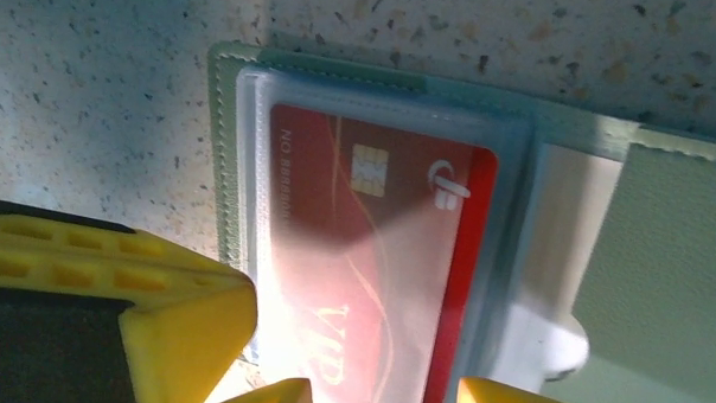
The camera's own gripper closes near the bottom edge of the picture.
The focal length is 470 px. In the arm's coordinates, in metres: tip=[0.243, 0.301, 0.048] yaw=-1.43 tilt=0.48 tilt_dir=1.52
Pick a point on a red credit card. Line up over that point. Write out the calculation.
Red credit card: at (379, 206)
Going straight down, the gripper lands at: (429, 336)
Error right in the image: about -0.013 m
Error up in the image: about 0.032 m
Image right, in the arm's axes = (cos(yaw), sin(yaw)) = (cos(-1.43), sin(-1.43)) = (0.140, -0.990)
Image up, in the arm's axes = (-sin(yaw), cos(yaw)) = (0.990, 0.140)
Move = error right * image right + error up * image up = -0.013 * (0.140, -0.990) + 0.032 * (0.990, 0.140) = (0.030, 0.017) m
Goal = tip + move = (0.243, 0.301) + (0.030, 0.017) = (0.273, 0.318) m
Distance to move = sqrt(0.030^2 + 0.017^2) = 0.034 m
Lined up already (within 0.02 m)? 0.034 >= 0.02, so no
